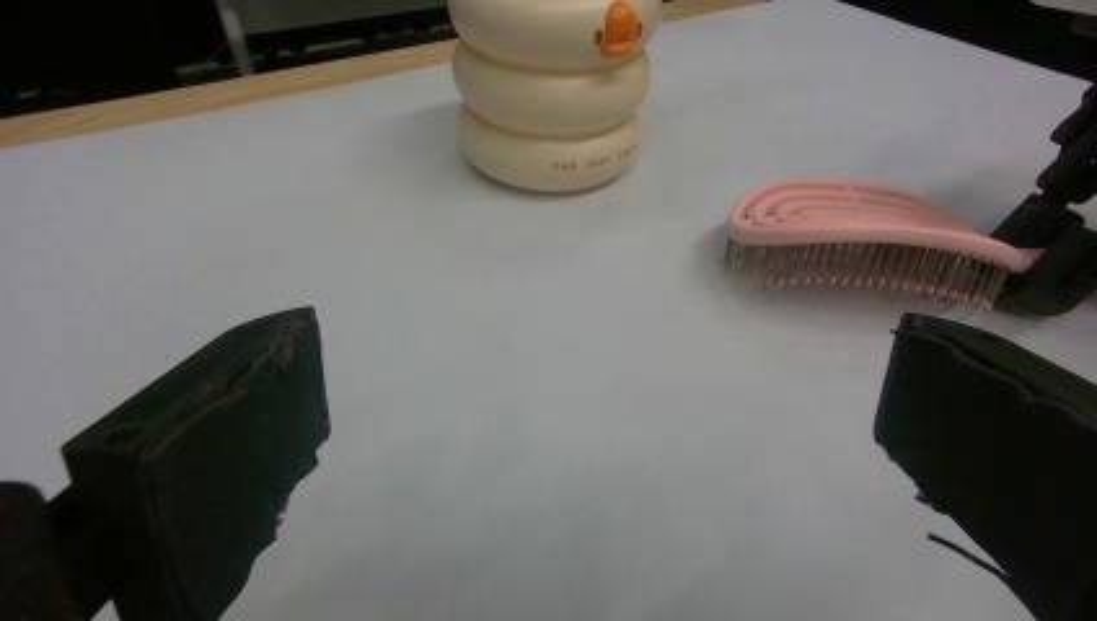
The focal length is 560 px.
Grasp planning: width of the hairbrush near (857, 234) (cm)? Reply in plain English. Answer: The hairbrush near (857, 234) measures 4.7 cm across.
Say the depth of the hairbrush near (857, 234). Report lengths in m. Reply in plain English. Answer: The hairbrush near (857, 234) appears at a camera distance of 0.228 m.
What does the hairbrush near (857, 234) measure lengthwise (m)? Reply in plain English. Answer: Physically, the hairbrush near (857, 234) is about 0.130 m in length.
